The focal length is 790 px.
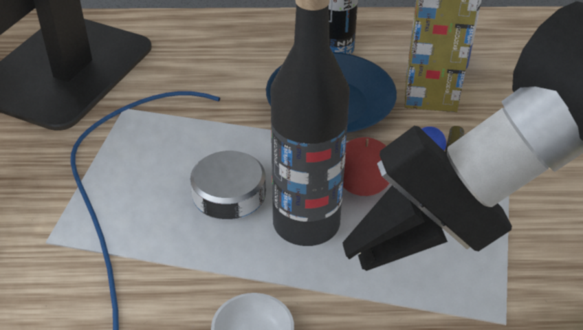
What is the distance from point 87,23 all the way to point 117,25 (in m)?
0.043

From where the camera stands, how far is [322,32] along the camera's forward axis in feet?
2.284

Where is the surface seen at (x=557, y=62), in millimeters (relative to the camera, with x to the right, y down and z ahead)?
(205, -79, 607)

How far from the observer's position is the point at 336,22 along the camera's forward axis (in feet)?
3.487

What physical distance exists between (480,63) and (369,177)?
0.334 m

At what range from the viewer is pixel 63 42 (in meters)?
1.017

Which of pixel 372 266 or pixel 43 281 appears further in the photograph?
pixel 43 281

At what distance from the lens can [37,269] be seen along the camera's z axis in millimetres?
834

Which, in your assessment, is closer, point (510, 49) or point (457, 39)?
point (457, 39)

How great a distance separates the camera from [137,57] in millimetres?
1094

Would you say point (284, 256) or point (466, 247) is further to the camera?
point (284, 256)

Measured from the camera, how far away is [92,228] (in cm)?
87.3

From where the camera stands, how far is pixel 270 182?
92.7cm

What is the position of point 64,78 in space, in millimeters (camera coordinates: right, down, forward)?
(-302, -116, 1049)

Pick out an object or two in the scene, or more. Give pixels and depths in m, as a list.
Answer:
- can [228,185]: 0.874 m

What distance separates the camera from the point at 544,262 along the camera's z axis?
0.845m

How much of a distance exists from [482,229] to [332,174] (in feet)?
0.550

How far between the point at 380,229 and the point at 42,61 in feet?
2.021
